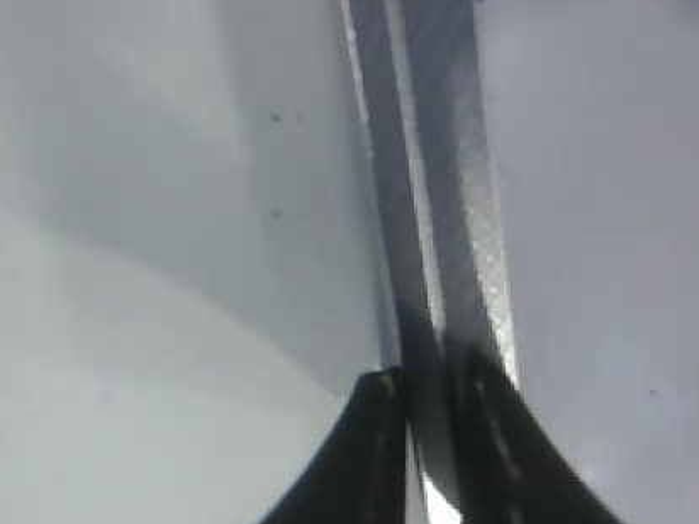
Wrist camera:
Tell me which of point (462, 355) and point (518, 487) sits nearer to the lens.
Closer: point (518, 487)
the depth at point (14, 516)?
Roughly 0.145 m from the viewpoint.
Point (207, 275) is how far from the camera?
That's 0.129 m.
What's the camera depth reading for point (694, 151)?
I'd say 0.120 m.
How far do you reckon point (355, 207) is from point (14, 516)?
Close to 0.077 m.
